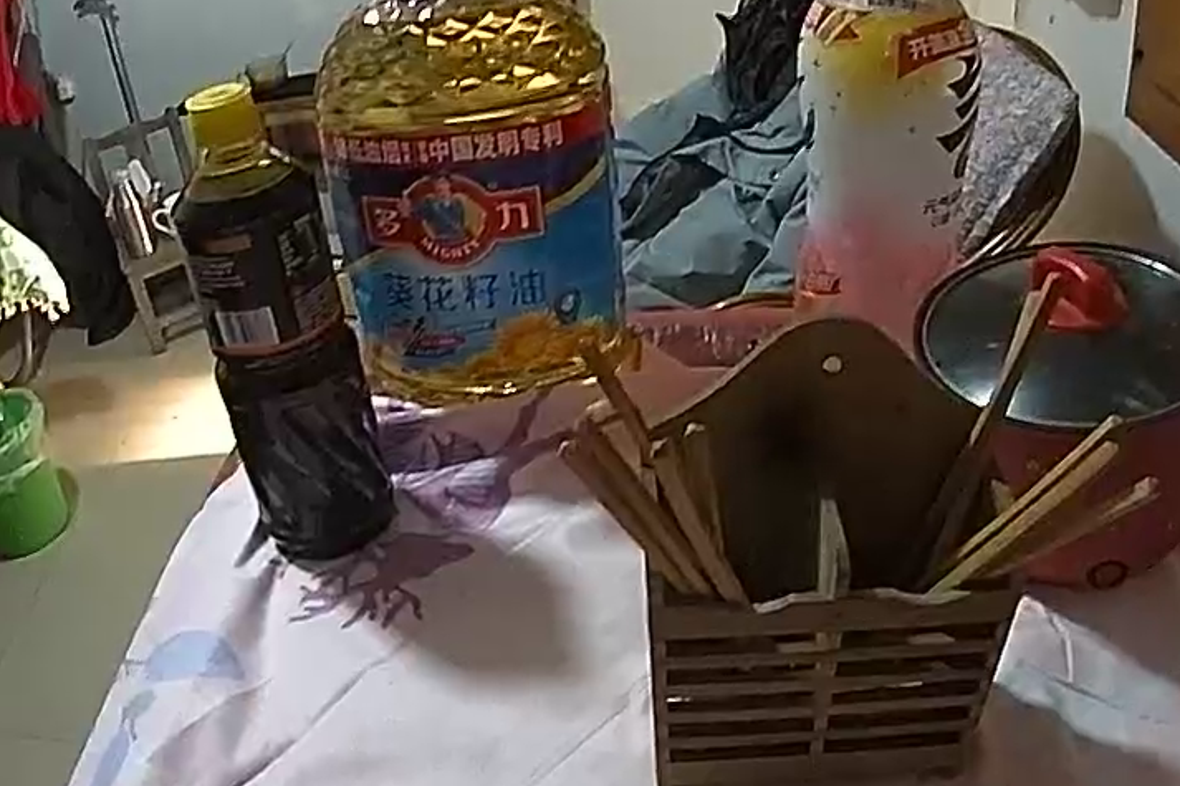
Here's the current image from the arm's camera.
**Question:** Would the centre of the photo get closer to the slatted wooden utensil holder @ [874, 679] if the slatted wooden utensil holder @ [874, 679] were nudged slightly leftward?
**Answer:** Yes.

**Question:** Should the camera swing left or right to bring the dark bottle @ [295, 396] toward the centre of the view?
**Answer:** Left.

